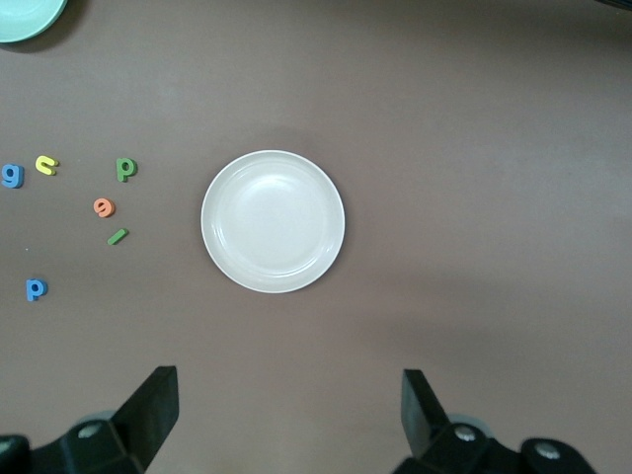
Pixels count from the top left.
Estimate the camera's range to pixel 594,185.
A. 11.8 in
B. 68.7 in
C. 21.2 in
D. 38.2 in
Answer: C
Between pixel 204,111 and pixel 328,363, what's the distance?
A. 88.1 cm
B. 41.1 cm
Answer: B
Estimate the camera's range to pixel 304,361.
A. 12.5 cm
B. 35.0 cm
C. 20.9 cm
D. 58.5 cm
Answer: D
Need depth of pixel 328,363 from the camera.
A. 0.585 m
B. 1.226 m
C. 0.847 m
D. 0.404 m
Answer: A
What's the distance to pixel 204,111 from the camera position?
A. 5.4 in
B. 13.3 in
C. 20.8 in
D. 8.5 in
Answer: C
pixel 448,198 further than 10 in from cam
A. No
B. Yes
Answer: B
